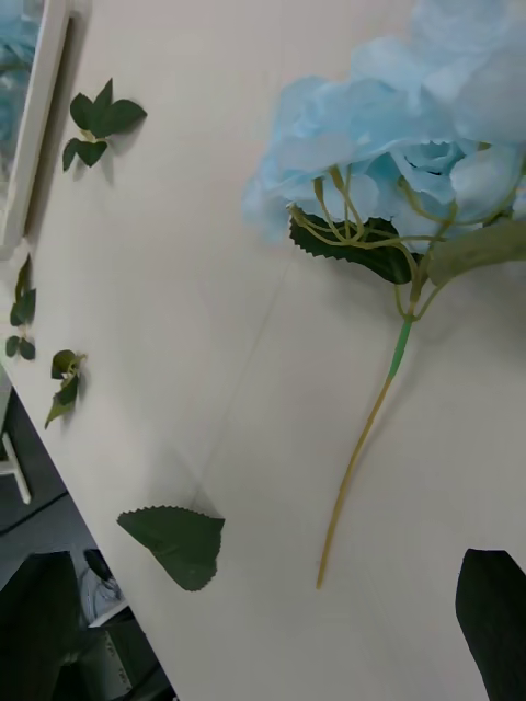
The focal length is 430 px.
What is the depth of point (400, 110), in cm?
14.6
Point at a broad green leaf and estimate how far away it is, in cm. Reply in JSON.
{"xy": [189, 549], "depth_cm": 33.3}
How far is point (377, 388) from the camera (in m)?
0.24
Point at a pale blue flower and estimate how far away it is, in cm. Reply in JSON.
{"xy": [427, 113], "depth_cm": 14.5}
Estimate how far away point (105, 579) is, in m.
2.02
